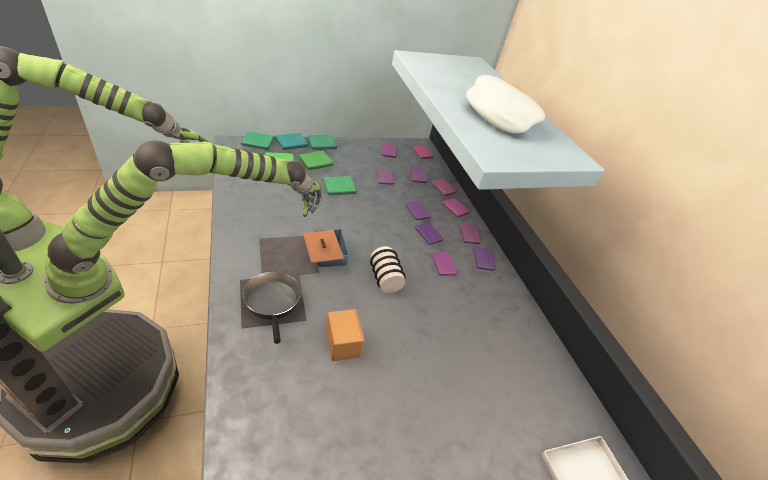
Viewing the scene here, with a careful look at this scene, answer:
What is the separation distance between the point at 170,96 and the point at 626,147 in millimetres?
2621

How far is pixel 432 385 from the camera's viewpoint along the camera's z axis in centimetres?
135.6

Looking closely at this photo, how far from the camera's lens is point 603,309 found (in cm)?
220.1

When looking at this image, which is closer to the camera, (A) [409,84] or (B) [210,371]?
(B) [210,371]

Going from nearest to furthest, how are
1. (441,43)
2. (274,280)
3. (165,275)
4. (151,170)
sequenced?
1. (151,170)
2. (274,280)
3. (165,275)
4. (441,43)

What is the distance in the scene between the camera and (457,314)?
159.5 cm

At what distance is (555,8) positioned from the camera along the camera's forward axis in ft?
7.867

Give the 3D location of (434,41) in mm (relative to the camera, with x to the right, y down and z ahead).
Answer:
(340, -1336, 2745)

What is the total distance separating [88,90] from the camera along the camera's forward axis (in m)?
1.234

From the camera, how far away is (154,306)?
2282 mm

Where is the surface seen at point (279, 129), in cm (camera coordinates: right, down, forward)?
(-74.1, -78.3, 289.0)

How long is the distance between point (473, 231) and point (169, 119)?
1.349 metres

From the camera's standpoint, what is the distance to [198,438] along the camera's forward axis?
1833 millimetres

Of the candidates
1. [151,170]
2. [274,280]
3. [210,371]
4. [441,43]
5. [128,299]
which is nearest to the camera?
[151,170]

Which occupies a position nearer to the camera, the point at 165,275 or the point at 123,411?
the point at 123,411

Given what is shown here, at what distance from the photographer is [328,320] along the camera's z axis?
1.366 m

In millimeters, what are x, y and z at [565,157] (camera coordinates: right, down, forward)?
(705, -320, 1583)

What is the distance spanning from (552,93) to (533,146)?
3.576ft

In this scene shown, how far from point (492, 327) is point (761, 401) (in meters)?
1.031

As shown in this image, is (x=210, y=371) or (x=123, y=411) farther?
(x=123, y=411)

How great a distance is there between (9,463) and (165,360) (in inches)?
26.82

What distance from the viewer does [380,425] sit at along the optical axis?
1.231 m

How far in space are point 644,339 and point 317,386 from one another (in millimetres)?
1627
